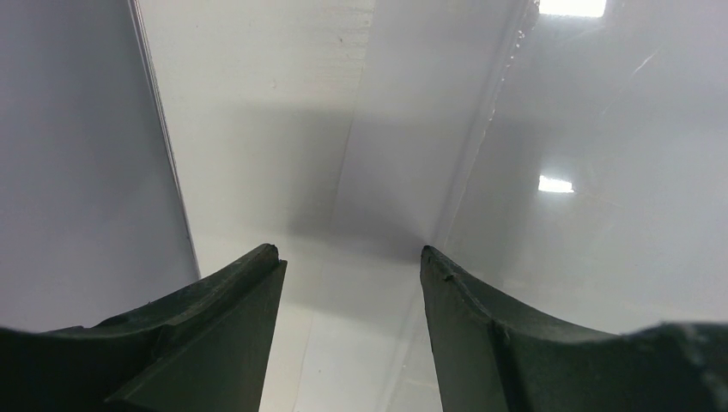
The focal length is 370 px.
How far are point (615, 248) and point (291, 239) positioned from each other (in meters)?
0.126

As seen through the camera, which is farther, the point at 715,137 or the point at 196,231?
the point at 196,231

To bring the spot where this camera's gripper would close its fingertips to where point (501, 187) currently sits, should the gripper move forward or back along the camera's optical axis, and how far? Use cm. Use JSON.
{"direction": "back", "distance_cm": 2.0}

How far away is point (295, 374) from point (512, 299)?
0.510 feet

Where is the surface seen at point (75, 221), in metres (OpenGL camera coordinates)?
(-0.131, -0.005, -0.168)

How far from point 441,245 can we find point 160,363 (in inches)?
4.19

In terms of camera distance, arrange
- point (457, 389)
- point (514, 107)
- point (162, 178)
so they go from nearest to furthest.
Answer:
1. point (457, 389)
2. point (514, 107)
3. point (162, 178)

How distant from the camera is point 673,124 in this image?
0.108 m

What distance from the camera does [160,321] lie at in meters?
0.072

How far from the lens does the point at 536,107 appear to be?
0.379ft

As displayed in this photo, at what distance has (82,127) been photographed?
0.162 metres

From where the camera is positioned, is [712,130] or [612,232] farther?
[612,232]

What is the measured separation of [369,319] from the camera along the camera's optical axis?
0.571ft

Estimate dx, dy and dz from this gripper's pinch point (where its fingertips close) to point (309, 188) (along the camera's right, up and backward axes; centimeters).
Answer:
(-1.6, 2.6, -0.2)

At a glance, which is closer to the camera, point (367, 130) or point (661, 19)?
point (661, 19)

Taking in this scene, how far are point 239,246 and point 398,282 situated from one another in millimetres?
77

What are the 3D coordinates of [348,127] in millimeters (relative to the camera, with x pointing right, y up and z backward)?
(-5, 30, -136)

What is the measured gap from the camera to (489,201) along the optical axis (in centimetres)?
13.3

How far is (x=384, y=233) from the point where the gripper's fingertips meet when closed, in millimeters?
16

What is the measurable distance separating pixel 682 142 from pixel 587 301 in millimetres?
64

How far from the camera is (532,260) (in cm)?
13.9

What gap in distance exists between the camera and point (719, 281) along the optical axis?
123 mm

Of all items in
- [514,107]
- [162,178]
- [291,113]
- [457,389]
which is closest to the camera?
[457,389]

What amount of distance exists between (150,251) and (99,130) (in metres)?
0.067

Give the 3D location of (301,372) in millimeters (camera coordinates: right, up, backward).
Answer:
(-33, -89, -205)

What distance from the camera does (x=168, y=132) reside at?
0.159m

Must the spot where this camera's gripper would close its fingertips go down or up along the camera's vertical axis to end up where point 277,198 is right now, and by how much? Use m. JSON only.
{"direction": "up", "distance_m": 0.022}
